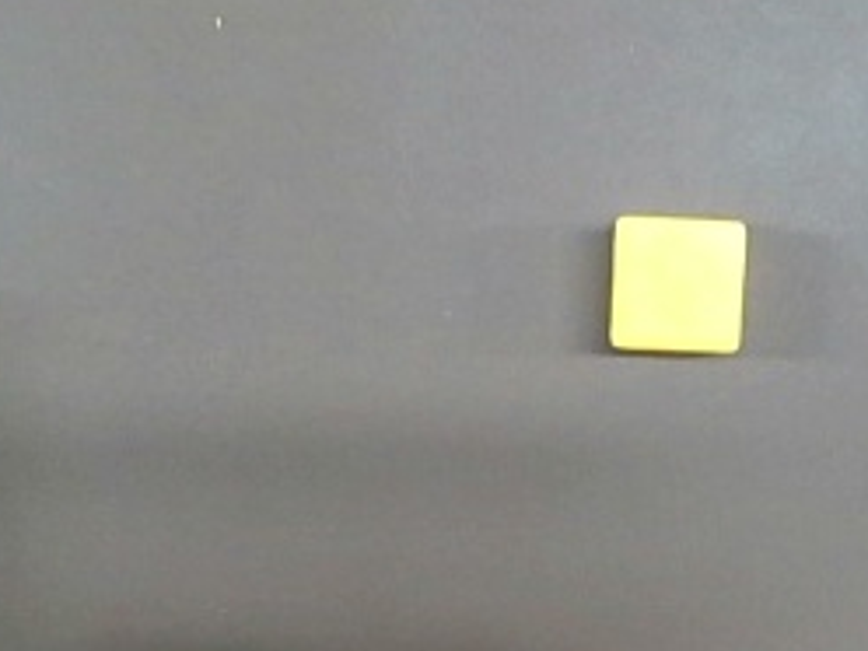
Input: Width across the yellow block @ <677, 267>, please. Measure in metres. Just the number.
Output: 0.050
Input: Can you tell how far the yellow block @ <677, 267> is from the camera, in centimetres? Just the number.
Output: 52.2
